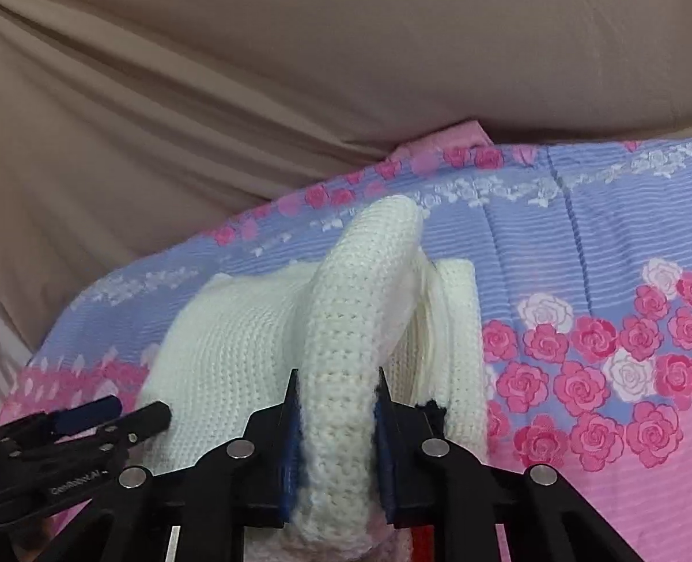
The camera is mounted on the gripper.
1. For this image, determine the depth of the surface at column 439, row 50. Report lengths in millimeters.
289 millimeters
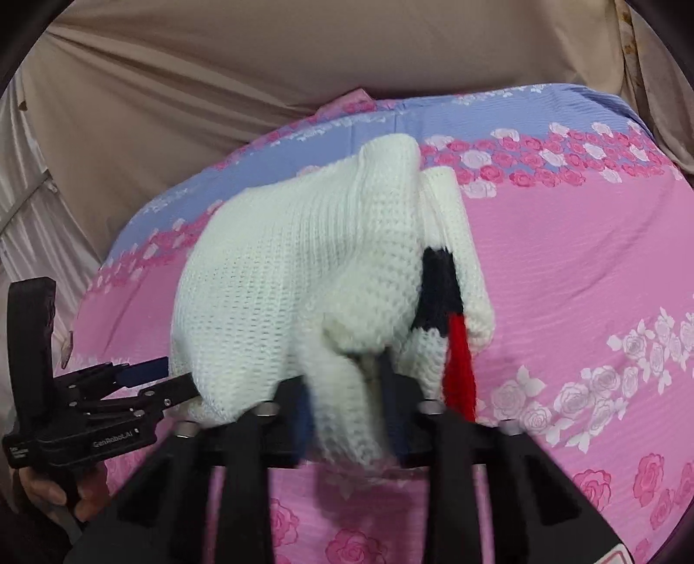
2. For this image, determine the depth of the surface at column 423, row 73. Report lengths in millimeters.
368 millimeters
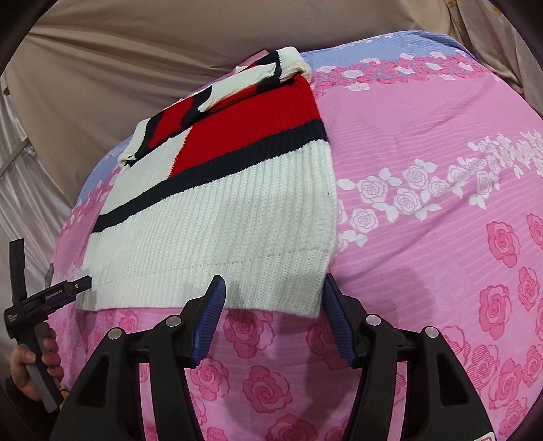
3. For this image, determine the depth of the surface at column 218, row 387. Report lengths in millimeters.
105 millimeters
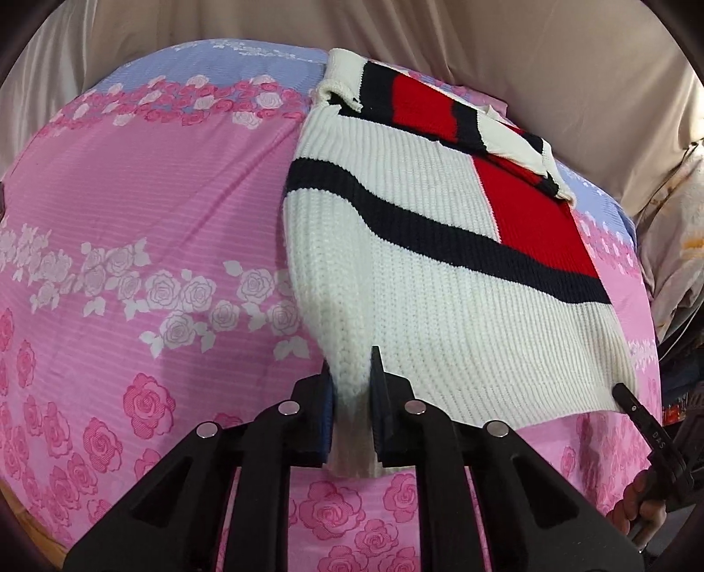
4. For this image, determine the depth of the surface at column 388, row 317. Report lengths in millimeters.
168 millimeters
